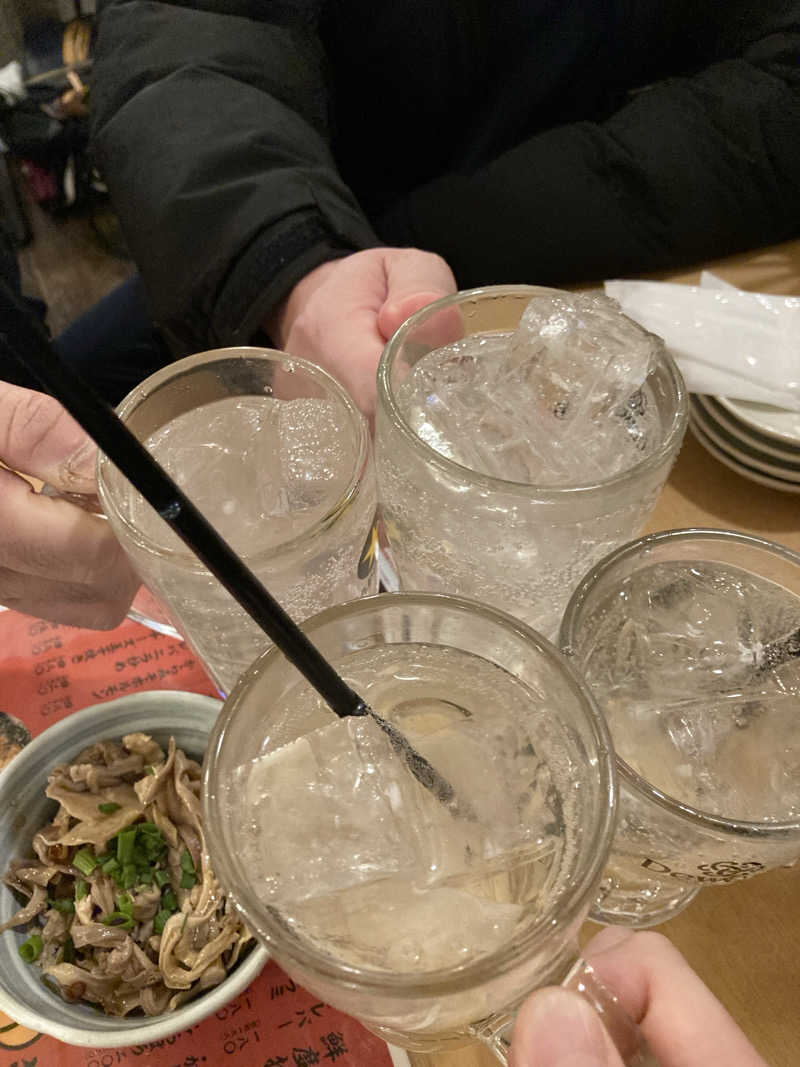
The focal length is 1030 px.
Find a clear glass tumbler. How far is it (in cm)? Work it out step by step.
Location: (500, 512)
Edge pixels: (385, 349), (584, 573)
Size in pixels = √((584 - 385)² + (573 - 349)²) = 300 px
Physical size ≈ 8.4 cm
Distance = focal length × physical size / size in pixels = 1030 × 8.4 / 300 = 28.8 cm
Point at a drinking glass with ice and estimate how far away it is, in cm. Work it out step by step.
Location: (520, 443)
Edge pixels: (443, 590), (596, 296)
Size in pixels = √((596 - 443)² + (590 - 296)²) = 331 px
Physical size ≈ 9.7 cm
Distance = focal length × physical size / size in pixels = 1030 × 9.7 / 331 = 30.2 cm
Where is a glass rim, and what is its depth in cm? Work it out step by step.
Location: (474, 967)
Edge pixels: (221, 877), (614, 768)
Size in pixels = √((614 - 221)² + (877 - 768)²) = 408 px
Physical size ≈ 8.1 cm
Distance = focal length × physical size / size in pixels = 1030 × 8.1 / 408 = 20.4 cm
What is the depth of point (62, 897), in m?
0.333
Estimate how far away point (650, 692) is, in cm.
27.6
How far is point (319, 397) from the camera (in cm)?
30.7
